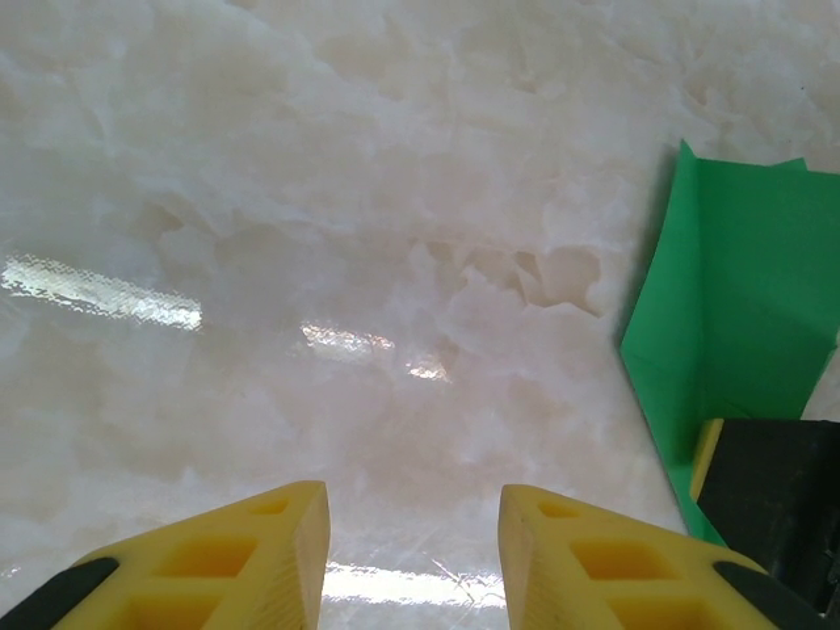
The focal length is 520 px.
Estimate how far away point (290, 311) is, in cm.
18.0
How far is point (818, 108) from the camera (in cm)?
25.0
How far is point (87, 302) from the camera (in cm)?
16.2
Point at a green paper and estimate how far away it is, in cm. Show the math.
Location: (730, 337)
Opposite edges: (679, 504), (783, 164)
Size in the image = sqrt((783 - 679)**2 + (504 - 164)**2) = 356 px
Real size ~ 15.0 cm
Depth = focal length * real size / size in the image = 520 * 15.0 / 356 = 21.9 cm
